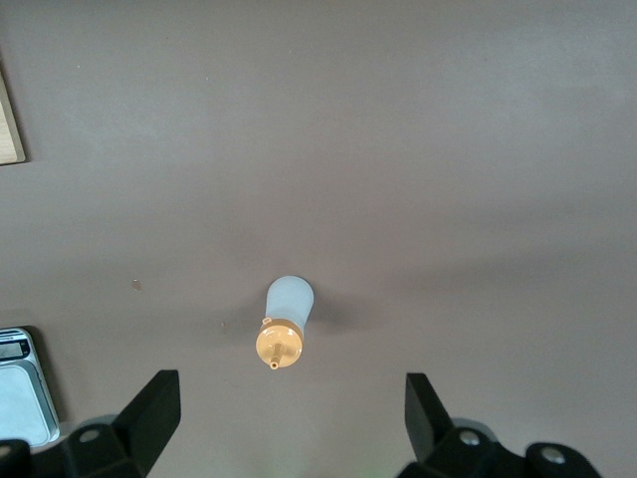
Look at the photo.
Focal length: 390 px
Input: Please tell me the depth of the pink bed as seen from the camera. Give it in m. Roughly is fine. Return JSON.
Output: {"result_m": null}
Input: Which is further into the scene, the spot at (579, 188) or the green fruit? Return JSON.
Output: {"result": null}
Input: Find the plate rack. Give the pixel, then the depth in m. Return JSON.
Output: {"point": null, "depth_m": null}
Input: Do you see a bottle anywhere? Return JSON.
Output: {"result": true}
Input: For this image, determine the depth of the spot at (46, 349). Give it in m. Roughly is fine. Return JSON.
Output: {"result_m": 0.62}
